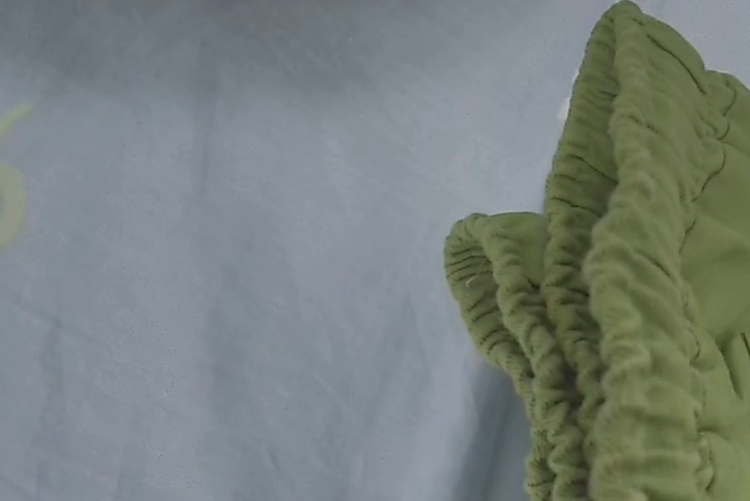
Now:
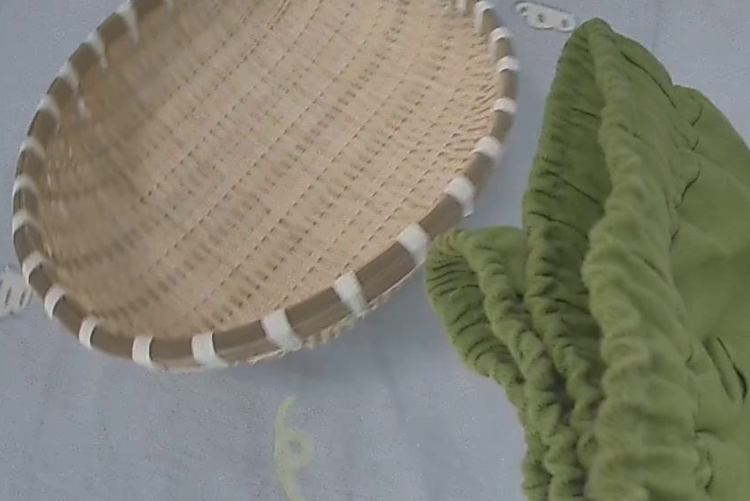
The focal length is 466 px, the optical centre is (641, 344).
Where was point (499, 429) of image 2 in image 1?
[380, 264]
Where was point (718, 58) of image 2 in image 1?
out of view
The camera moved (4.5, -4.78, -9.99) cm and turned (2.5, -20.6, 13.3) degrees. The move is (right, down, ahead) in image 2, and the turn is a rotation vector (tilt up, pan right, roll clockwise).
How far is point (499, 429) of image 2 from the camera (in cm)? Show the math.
In image 1: (380, 264)
Lens distortion: too large to triangulate
Depth by eye ~ 23.1 cm
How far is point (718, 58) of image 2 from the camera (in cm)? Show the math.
In image 1: out of view, so can't triangulate
Depth by eye ~ 36.8 cm
